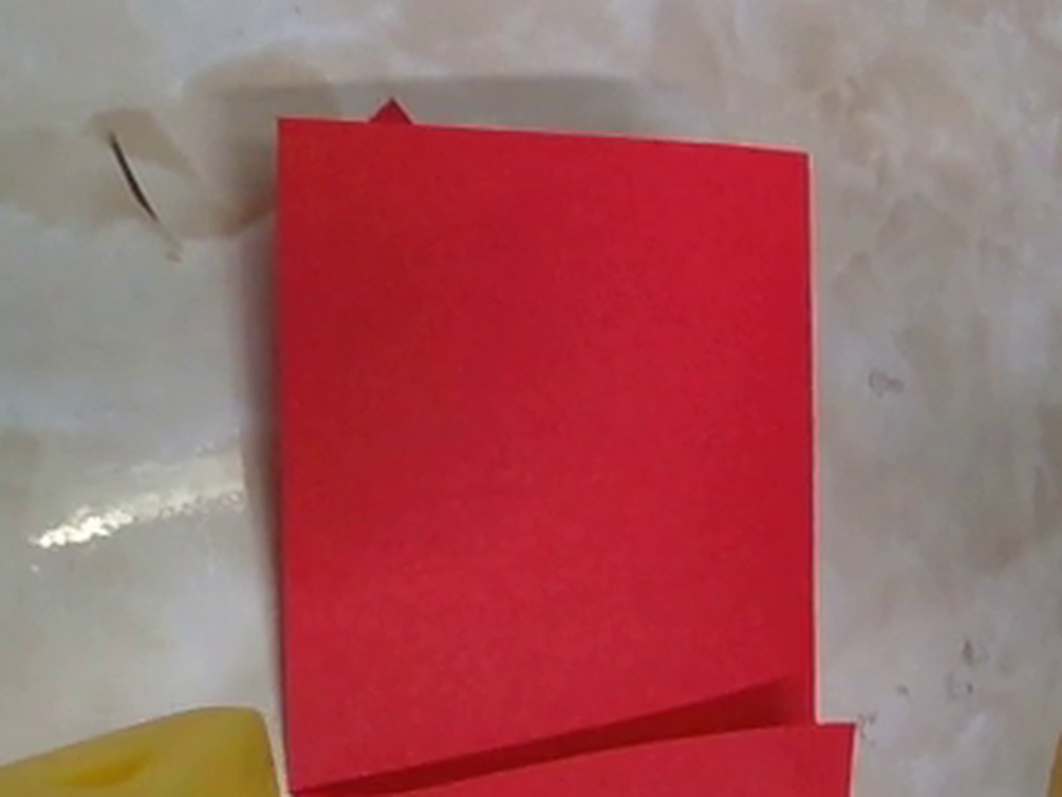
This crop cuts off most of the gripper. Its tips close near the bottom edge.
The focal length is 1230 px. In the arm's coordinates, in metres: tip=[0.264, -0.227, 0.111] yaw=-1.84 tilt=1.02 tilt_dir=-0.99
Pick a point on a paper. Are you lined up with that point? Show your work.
Paper: at (546, 334)
Where the gripper would land if lowered vertically: (117, 713)
Offset right in the image ~ 0.050 m
Offset up in the image ~ 0.055 m
Image right, in the arm's axes = (cos(yaw), sin(yaw)) = (cos(-1.84), sin(-1.84)) = (-0.266, -0.964)
Image up, in the arm's axes = (-sin(yaw), cos(yaw)) = (0.964, -0.266)
Move = offset right * image right + offset up * image up = 0.050 * (-0.266, -0.964) + 0.055 * (0.964, -0.266) = (0.040, -0.063) m
New position = tip + move = (0.264, -0.227) + (0.040, -0.063) = (0.304, -0.290) m
Distance to move = sqrt(0.040**2 + (-0.063)**2) = 0.075 m
Lined up (within 0.02 m)? 0.075 >= 0.02, so no
